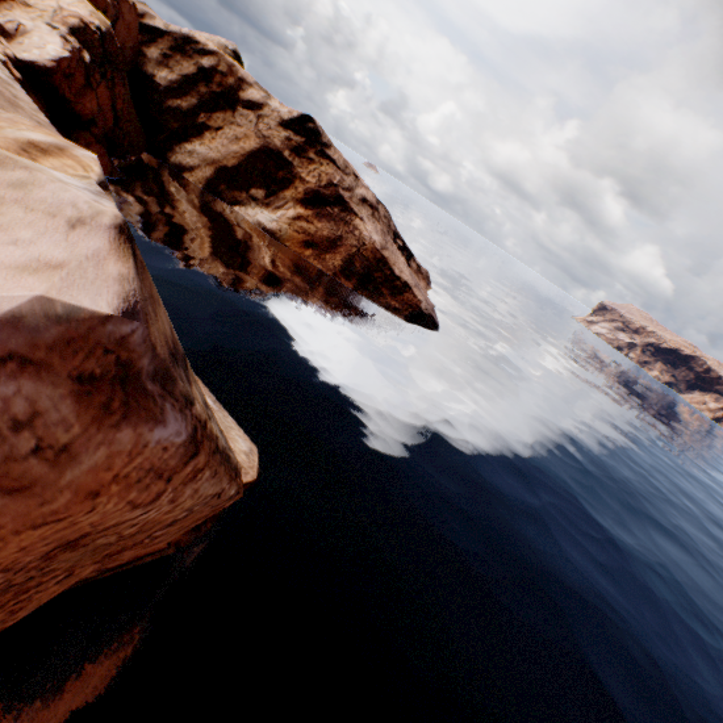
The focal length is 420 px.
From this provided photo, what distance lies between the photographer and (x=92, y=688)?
7729 mm

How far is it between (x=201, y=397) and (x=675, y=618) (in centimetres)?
2597

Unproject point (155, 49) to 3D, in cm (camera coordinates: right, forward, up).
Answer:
(-1771, 3545, 2691)

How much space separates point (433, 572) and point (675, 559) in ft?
72.1

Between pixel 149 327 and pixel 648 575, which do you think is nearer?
pixel 149 327

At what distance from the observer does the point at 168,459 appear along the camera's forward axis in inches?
205

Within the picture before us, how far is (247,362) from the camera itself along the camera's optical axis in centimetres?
1869

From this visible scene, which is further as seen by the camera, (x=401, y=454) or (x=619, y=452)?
(x=619, y=452)

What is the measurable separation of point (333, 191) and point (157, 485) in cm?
3507

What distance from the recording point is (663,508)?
34.1 m

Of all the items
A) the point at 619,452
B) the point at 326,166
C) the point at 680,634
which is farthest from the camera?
the point at 619,452

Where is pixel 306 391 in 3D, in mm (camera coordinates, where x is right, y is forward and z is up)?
(-2520, 19379, -1330)

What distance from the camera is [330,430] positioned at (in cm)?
1799

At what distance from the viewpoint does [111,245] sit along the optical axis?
4.52 metres

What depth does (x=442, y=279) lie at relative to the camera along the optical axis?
66.2 m

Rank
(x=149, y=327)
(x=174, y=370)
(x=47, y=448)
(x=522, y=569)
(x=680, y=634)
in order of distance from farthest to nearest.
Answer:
(x=680, y=634), (x=522, y=569), (x=174, y=370), (x=149, y=327), (x=47, y=448)

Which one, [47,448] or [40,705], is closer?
[47,448]

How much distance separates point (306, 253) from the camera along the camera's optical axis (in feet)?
117

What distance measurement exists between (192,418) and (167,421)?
75cm

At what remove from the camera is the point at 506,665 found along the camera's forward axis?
43.5ft

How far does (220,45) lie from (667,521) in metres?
56.6

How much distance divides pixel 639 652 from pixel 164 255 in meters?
28.4

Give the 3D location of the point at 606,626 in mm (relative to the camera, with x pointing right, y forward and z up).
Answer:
(10053, 17593, -10841)
